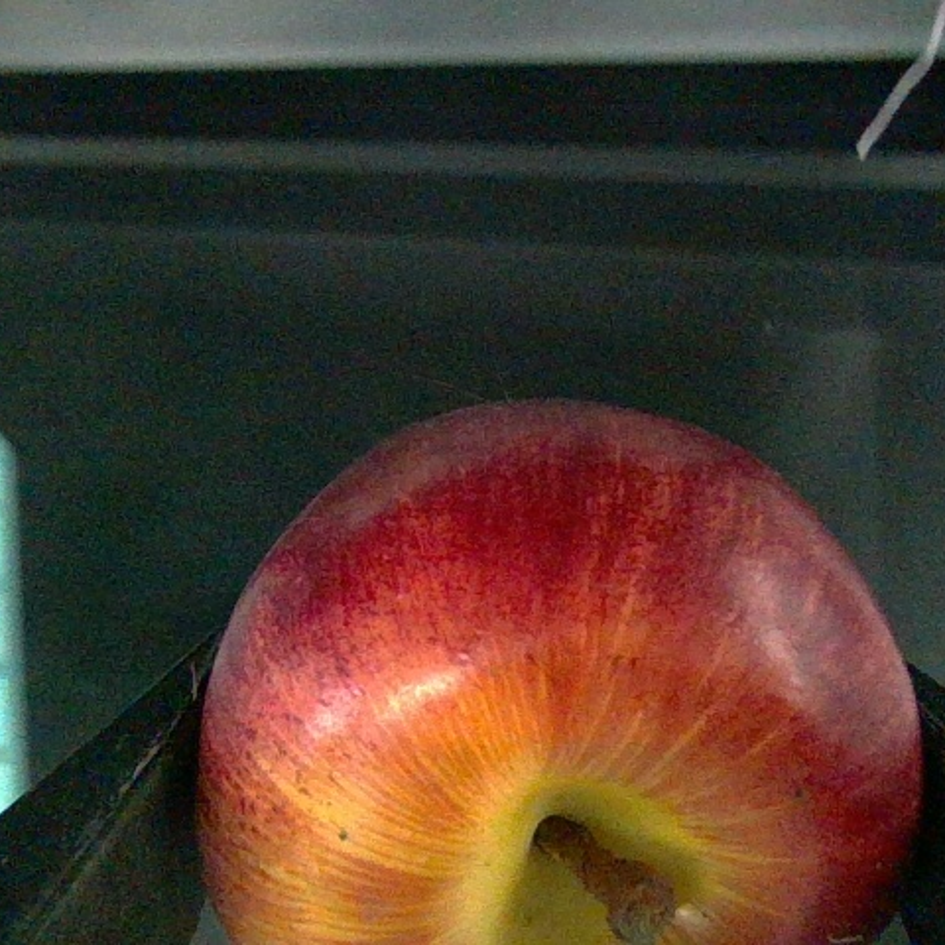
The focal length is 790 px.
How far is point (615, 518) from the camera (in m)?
0.064
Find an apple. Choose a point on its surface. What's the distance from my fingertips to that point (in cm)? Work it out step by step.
Where the fingertips would meet: pixel (538, 658), depth ~ 10.0 cm
Apple: pixel (556, 668), depth ~ 6.1 cm
Ahead = object depth - fingertip depth = 6.1 - 10.0 = -3.9 cm
Right of the fingertips ~ -0.2 cm
Down from the fingertips ~ -0.8 cm
Distance = sqrt(ahead**2 + right**2 + down**2) = sqrt((-3.9)**2 + (-0.2)**2 + (-0.8)**2) = 4.0 cm
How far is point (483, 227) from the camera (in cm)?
56.5
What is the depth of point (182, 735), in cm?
7.7
